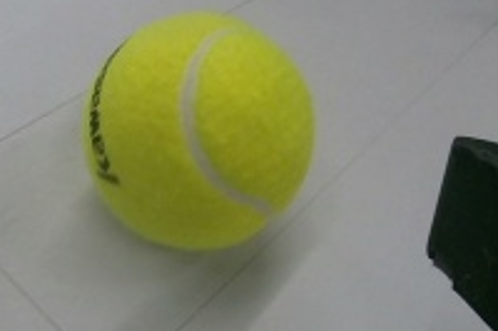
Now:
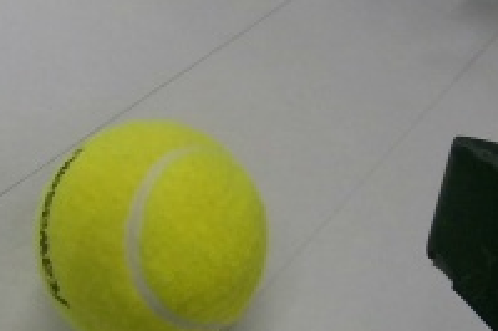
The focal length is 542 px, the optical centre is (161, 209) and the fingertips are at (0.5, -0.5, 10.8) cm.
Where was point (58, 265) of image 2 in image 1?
[110, 138]
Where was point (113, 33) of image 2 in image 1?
out of view
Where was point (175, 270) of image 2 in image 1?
[229, 132]
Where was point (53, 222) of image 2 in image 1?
[106, 97]
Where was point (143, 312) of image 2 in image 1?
[196, 178]
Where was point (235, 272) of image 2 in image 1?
[286, 145]
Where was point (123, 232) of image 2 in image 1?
[177, 95]
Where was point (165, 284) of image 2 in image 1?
[219, 147]
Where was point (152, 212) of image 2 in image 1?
[206, 76]
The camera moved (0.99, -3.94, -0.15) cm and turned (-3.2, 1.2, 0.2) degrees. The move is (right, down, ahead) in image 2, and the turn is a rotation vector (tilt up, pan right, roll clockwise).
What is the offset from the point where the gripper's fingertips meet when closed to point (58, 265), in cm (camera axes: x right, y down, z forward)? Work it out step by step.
Same point in image 1: (110, 138)
Lens distortion: small
Corrected for the turn = (110, 138) rotated by (3.2, -1.2, -0.2) degrees = (98, 107)
Shift in y = 107 − 265 = -158 px
Pixels from centre = 107 − 209 = -102 px
Depth = (focal length × move down − pixels from centre × move ahead) / shift = (542 × (-3.94) − (-102) × (-0.15)) / (-158) = (-2135.48 − 15.3) / (-158) = -2150.78 / (-158) = 13.6 cm
Right of the camera = (x − centre x) × depth / focal length = (58 − 161) × 13.6 / 542 = -2.6 cm
Down from the camera = (y − centre y) × depth / focal length = (265 − 209) × 13.6 / 542 = 1.4 cm
From the fingertips = (right, down, depth) − fingertips = (-2.6, 1.4, 13.6) − (0.5, -0.5, 10.8) = (-3.1, 1.9, 2.8) cm
Would closing now pinch that exact spot? no
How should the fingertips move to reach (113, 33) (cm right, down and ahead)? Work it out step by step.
Same point in image 1: out of view, so can't triangulate
Depth by eye ≈ 25.5 cm
Right of the camera = (x − centre x) × depth / focal length = (113 − 161) × 25.5 / 542 = -2.3 cm
Down from the camera = (y − centre y) × depth / focal length = (33 − 209) × 25.5 / 542 = -8.3 cm
From the fingertips = (right, down, depth) − fingertips = (-2.3, -8.3, 25.5) − (0.5, -0.5, 10.8) = (-2.8, -7.8, 14.7) cm
Would closing now pinch that exact spot? no
